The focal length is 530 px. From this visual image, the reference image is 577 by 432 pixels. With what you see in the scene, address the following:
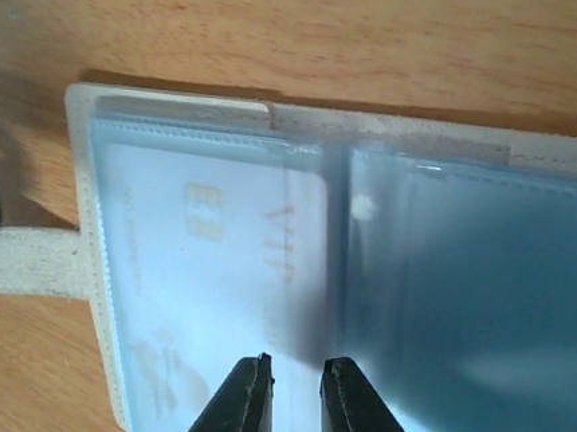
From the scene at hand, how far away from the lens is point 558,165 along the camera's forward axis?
7.7 centimetres

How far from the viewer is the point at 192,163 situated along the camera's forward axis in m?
0.110

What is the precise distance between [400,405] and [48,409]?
5.75 inches

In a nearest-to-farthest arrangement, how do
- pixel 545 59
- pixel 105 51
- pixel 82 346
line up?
pixel 545 59 < pixel 105 51 < pixel 82 346

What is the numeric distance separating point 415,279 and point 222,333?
0.157 ft

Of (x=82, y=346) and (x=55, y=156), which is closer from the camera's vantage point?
(x=55, y=156)

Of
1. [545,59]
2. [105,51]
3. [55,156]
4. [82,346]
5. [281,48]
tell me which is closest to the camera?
[545,59]

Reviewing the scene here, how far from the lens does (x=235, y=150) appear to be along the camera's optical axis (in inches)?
4.10

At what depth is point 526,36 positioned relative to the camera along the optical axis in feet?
0.241

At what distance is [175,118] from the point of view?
11.3 cm

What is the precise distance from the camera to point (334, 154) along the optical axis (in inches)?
3.70

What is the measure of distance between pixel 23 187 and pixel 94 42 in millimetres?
58

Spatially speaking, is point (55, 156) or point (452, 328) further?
point (55, 156)

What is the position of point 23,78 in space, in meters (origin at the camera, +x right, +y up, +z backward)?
(-0.071, 0.037, -0.139)

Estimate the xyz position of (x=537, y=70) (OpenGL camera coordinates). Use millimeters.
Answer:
(36, 21, -74)

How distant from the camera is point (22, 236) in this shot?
15.2 cm

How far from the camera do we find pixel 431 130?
0.085 m

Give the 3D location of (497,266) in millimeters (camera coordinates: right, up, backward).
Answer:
(33, -8, -84)

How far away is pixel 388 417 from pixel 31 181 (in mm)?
126

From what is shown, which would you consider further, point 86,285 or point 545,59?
point 86,285

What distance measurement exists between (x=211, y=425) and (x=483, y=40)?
6.6 cm

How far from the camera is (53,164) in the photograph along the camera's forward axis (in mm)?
144

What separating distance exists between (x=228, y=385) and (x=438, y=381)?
4.0 centimetres
